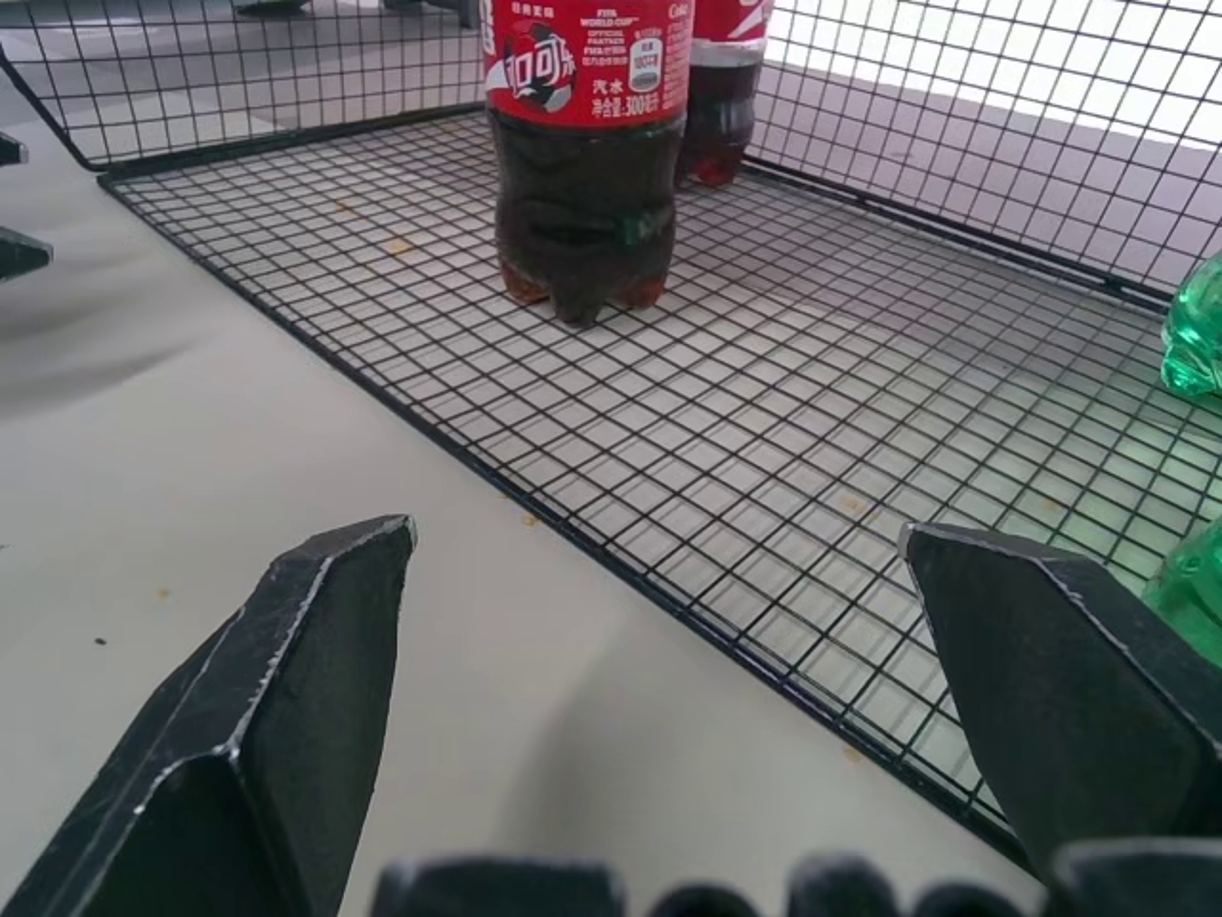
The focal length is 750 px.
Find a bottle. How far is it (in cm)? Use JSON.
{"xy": [583, 75], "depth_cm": 20.9}
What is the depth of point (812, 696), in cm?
14.9
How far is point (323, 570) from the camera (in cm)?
7.3
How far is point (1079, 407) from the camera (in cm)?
24.8
